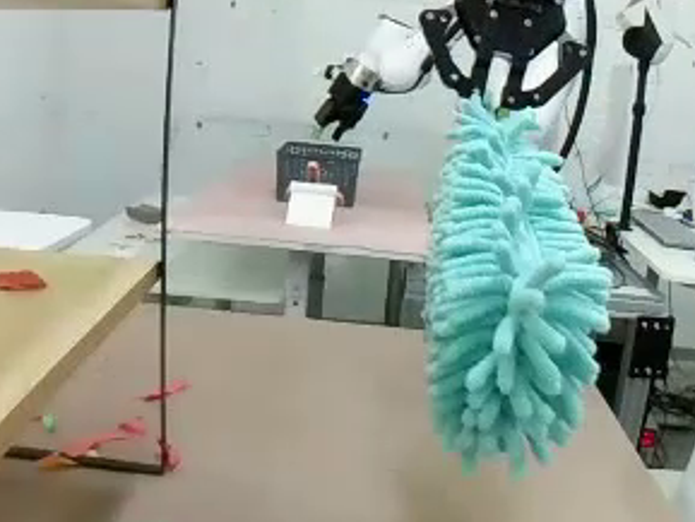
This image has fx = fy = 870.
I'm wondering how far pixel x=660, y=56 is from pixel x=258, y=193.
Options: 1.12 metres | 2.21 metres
1.12 metres
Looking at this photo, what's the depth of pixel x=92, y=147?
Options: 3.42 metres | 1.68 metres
3.42 metres
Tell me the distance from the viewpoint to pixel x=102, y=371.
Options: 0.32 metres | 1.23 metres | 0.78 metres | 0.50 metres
0.78 metres
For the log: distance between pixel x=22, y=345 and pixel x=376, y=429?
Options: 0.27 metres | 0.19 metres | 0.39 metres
0.39 metres
